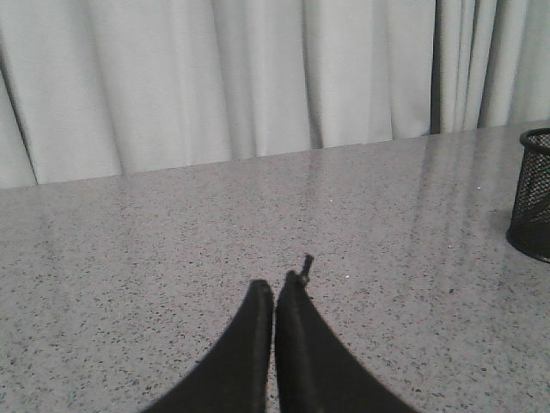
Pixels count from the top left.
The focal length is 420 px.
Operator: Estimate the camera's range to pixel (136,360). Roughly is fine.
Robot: about 11 in
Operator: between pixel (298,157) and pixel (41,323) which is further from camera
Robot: pixel (298,157)
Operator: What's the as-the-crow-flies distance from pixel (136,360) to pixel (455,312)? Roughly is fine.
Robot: about 9 in
